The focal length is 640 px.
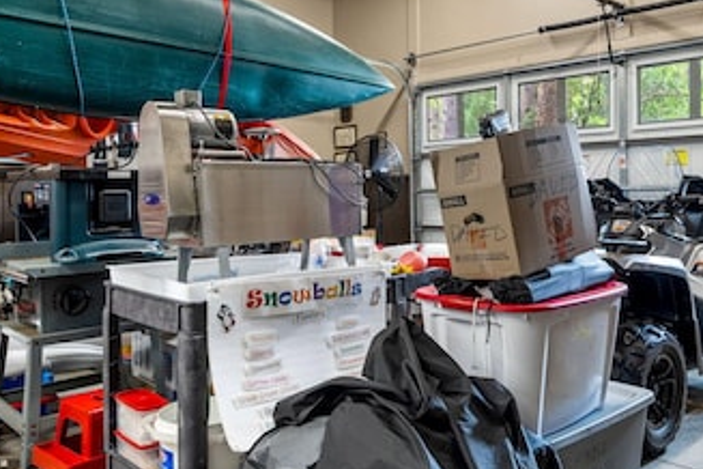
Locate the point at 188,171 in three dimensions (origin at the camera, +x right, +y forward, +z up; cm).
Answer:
(-49, 197, 20)

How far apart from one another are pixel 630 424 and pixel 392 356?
110cm

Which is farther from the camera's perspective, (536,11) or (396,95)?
(396,95)

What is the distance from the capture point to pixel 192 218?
1.95 meters

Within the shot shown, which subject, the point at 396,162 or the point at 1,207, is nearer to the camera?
the point at 396,162

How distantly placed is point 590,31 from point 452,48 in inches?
68.2

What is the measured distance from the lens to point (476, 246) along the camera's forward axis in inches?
78.9

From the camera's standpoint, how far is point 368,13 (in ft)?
27.4

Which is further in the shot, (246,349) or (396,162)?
(396,162)

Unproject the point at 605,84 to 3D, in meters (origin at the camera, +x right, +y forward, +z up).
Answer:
(2.50, 6.10, 1.48)

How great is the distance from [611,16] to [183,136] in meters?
5.20

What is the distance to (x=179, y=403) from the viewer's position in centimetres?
191

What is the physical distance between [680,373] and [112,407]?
240cm

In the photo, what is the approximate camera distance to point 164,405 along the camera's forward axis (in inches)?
87.0

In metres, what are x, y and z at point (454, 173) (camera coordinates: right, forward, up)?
(0.34, 2.08, 0.20)

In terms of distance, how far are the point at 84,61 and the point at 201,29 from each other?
1.78 feet

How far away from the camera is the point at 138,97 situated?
2873mm

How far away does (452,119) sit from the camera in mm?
7602

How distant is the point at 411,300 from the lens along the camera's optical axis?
2.49 m

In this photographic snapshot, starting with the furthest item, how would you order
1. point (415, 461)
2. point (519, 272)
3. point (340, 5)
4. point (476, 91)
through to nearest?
point (340, 5) → point (476, 91) → point (519, 272) → point (415, 461)

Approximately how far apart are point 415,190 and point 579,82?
7.69ft

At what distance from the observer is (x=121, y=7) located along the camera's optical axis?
2.73 m

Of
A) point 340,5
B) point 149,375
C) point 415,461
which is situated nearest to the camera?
point 415,461
